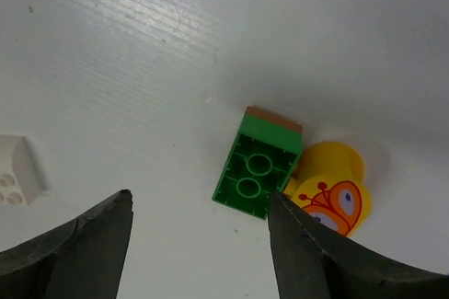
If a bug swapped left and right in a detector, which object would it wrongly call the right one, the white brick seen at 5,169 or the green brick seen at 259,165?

the white brick

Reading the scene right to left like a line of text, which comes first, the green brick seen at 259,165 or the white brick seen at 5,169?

the green brick

